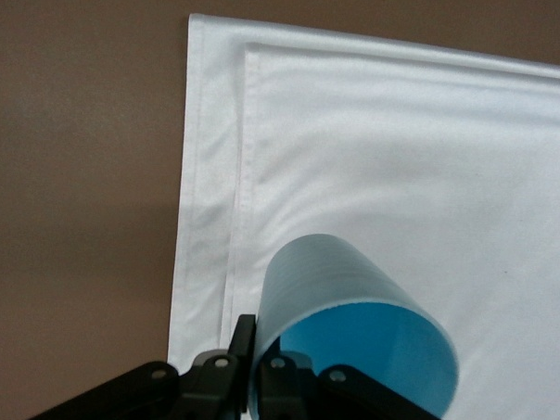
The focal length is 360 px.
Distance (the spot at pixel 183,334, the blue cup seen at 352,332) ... 16 centimetres
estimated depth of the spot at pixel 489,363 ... 33 centimetres
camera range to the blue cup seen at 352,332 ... 20 centimetres
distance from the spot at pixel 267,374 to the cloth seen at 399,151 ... 22 centimetres
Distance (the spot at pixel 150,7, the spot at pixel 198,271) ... 20 centimetres
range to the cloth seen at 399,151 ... 28 centimetres
